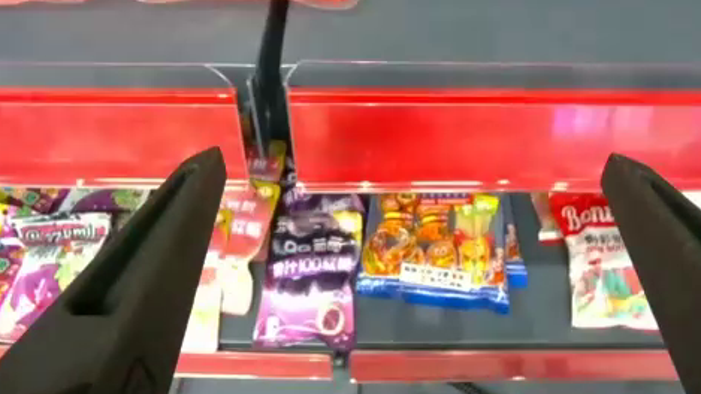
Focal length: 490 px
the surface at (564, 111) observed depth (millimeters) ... 165
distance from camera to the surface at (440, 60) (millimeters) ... 169
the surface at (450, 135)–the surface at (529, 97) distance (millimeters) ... 30
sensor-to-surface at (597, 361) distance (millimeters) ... 501
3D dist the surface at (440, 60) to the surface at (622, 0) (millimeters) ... 82
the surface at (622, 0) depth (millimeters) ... 184
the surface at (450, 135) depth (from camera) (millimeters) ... 173
